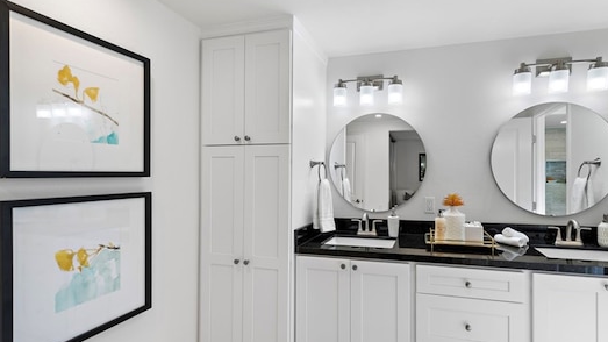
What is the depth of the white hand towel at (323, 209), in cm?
230.9
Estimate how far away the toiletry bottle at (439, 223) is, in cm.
210.2
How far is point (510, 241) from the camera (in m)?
2.020
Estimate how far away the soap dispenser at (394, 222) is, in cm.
237.5
